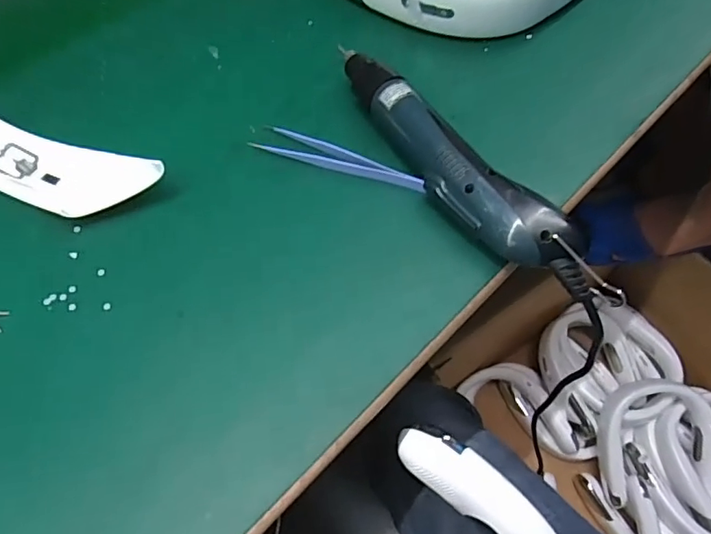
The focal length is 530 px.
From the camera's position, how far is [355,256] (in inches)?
13.93

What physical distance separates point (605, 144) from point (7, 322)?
0.420 metres

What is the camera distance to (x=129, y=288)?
13.34 inches

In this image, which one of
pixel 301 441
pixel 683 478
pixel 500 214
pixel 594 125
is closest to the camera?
pixel 500 214

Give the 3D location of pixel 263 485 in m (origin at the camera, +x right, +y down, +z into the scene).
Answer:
(-0.056, 0.133, 0.326)

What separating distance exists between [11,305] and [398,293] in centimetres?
23.8

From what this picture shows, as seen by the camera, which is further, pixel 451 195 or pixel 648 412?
pixel 648 412

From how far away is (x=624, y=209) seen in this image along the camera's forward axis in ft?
2.633

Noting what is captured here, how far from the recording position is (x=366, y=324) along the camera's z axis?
34.7 cm

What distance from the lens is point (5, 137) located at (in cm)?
38.7

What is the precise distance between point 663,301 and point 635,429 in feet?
0.806

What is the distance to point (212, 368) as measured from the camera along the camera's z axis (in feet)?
1.120

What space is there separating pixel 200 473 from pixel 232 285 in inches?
4.56

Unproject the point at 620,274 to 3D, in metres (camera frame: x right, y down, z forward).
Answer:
(0.531, 0.014, 1.032)

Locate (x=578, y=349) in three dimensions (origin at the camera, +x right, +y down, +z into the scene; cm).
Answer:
(44.3, 16.3, 102.9)

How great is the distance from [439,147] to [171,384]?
8.71 inches

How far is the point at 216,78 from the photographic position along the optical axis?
1.351 feet

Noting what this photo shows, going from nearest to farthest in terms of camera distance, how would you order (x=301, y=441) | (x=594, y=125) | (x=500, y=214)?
(x=500, y=214)
(x=301, y=441)
(x=594, y=125)

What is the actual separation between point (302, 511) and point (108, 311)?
685mm

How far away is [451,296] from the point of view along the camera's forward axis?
330 mm

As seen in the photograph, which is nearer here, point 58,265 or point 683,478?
point 58,265

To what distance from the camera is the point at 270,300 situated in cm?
35.4

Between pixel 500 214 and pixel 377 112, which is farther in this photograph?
pixel 377 112
